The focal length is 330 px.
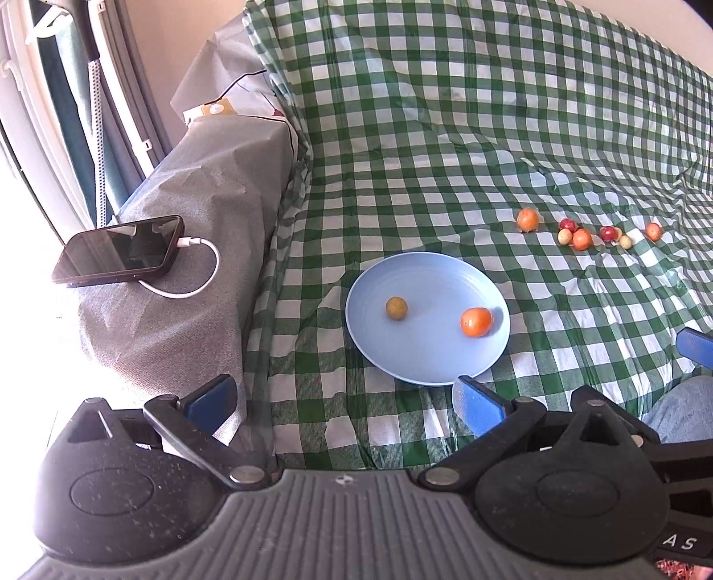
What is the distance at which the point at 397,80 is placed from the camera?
0.568 m

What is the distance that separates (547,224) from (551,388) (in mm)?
324

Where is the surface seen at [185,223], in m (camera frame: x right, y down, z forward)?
(-0.171, -0.078, 0.317)

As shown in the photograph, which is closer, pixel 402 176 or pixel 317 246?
pixel 317 246

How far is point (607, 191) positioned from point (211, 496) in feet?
2.575

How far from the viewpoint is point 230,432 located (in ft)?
0.885

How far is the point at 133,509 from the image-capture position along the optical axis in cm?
4.1

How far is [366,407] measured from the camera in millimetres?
331

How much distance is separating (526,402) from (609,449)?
0.120ft

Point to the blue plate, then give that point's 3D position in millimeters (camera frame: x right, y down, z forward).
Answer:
(427,357), at (90, 66, 360)

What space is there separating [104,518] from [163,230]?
0.980ft

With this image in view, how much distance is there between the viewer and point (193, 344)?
25.5 centimetres

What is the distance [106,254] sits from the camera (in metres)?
0.264

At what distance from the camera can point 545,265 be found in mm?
446

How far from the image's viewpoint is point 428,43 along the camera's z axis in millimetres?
524

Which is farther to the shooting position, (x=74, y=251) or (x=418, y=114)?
(x=418, y=114)

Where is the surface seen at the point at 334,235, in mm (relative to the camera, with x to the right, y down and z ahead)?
(-19, -97, 511)

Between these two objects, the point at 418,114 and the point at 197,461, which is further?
the point at 418,114

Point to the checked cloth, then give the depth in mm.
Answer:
(445, 147), 616 mm
